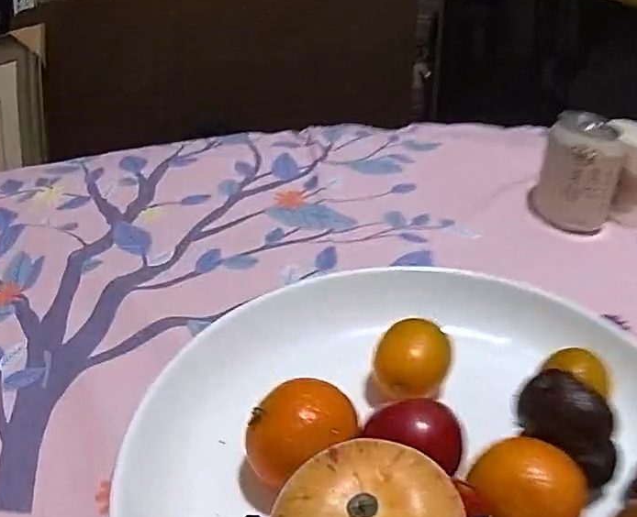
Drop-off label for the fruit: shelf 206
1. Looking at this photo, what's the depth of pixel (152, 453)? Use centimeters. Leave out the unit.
20.2
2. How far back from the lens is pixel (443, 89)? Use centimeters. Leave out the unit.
121.0
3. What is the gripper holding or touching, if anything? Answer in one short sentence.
No gripper can be clearly seen holding or touching anything.
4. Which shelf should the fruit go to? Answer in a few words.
Shelf 206
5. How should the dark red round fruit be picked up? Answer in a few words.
Gently, to avoid bruising it.
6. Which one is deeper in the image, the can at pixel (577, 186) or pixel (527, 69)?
pixel (527, 69)
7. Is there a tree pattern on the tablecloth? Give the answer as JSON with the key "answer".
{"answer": "yes"}
